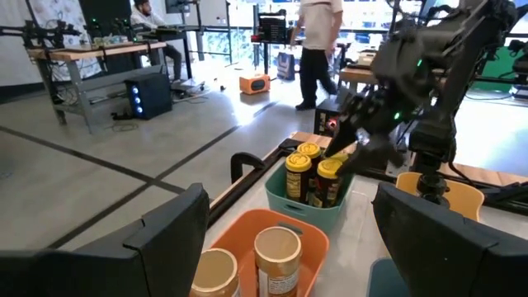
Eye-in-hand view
- If a scanner read this picture from top to bottom, which of the lid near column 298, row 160 or the yellow-lidded spice jar near column 277, row 242 would get scanned last?
= the yellow-lidded spice jar
- Which side of the dark spice jar near column 327, row 180 do I put my fingers on to slide it farther from the gripper, right or left, in the camera view?
= left
- A laser rangefinder at the camera fires one pulse that strikes both the yellow-lidded spice jar near column 277, row 242 and the lid. Does the reflection off the yellow-lidded spice jar near column 277, row 242 come back later?
= no
- Are both of these false from the camera's view: 'the dark spice jar near column 327, row 180 is right of the gripper' and 'the gripper is left of the dark spice jar near column 327, row 180'?
= no
- If the camera's far clipping plane were pulled steadily inward, which of the yellow-lidded spice jar near column 277, row 242 or the dark spice jar near column 327, row 180 would get clipped first?
= the dark spice jar
- In pixel coordinates with the origin at the top-left and y increasing downward, which has the larger y value: the lid or the yellow-lidded spice jar near column 277, row 242?
= the yellow-lidded spice jar
